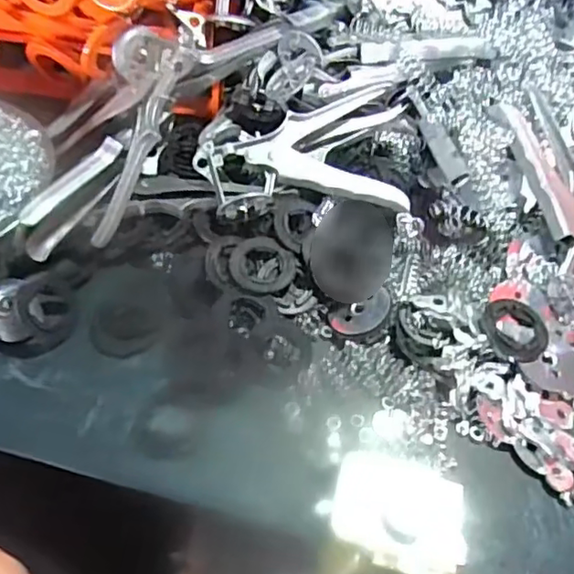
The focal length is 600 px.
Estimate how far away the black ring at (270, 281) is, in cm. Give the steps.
Edge pixels: (227, 264), (297, 264)
Real size ≈ 5.1 cm
Apparent size = 297 - 227 = 70 px
Depth = focal length · real size / apparent size = 600 · 5.1 / 70 = 43.7 cm
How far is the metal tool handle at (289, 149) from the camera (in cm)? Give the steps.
Edge pixels: (193, 166), (400, 75)
Real size ≈ 18.5 cm
Apparent size = √((400 - 193)² + (166 - 75)²) = 226 px
Depth = focal length · real size / apparent size = 600 · 18.5 / 226 = 49.1 cm
